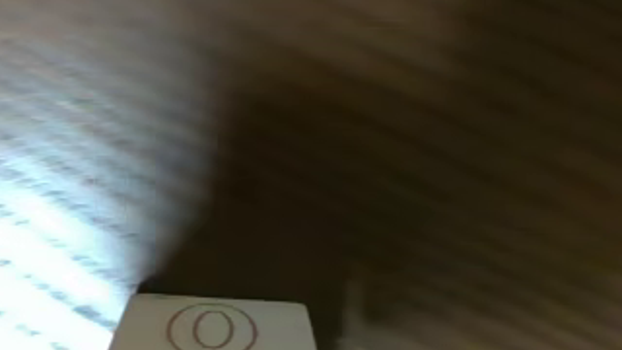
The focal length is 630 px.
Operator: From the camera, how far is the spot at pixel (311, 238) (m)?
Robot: 0.108m
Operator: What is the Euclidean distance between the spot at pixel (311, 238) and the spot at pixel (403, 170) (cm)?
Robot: 1.9cm
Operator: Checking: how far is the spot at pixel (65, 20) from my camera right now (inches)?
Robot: 3.8in
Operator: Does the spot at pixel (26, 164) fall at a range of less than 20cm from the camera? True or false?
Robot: true
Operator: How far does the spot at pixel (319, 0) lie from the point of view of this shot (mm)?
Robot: 99mm
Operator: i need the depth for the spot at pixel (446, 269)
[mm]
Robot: 112mm
